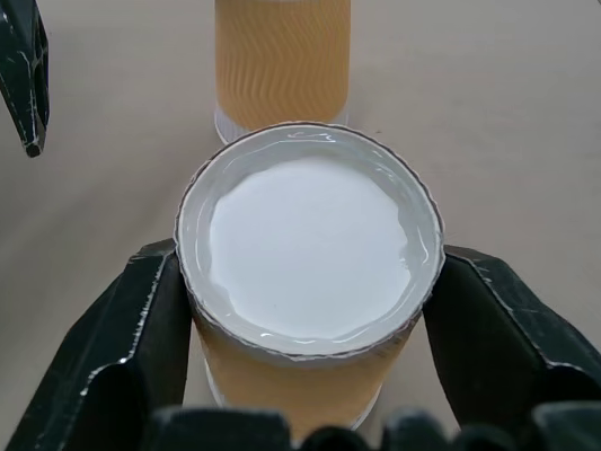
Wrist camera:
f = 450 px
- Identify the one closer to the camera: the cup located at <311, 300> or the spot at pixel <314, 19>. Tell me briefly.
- The cup located at <311, 300>, by the look of it.
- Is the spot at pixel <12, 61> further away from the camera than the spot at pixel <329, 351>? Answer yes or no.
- Yes
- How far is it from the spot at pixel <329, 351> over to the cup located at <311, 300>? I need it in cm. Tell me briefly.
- It's about 1.1cm.
